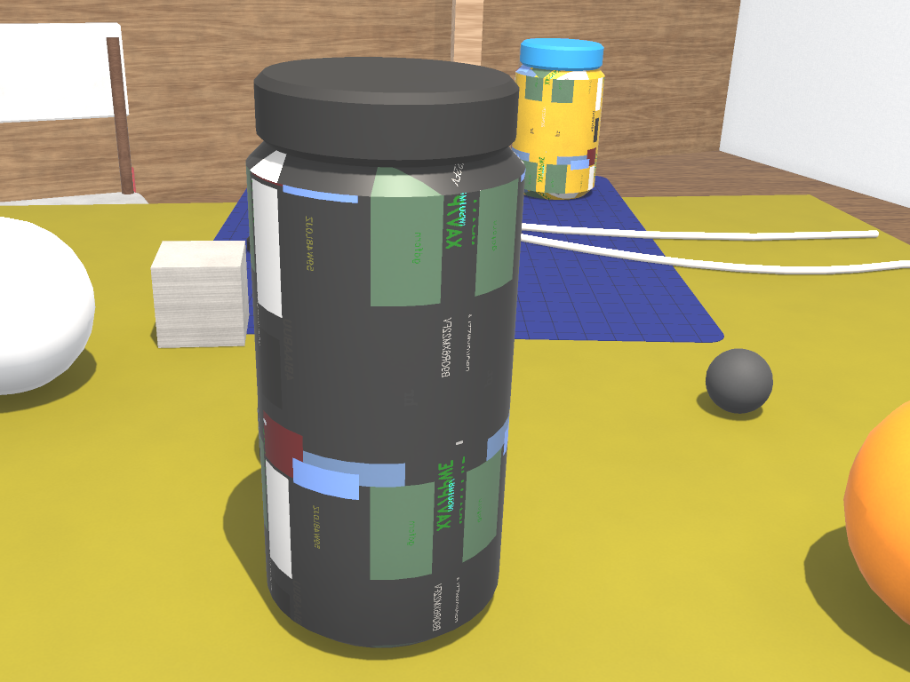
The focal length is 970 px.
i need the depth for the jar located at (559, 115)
63.7 cm
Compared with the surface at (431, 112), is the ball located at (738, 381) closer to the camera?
No
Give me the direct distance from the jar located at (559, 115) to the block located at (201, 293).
31.6 cm
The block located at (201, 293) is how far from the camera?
40.8 cm
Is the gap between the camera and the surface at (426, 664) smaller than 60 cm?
Yes
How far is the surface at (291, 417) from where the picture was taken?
22.3 cm
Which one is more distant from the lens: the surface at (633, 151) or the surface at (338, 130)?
The surface at (633, 151)
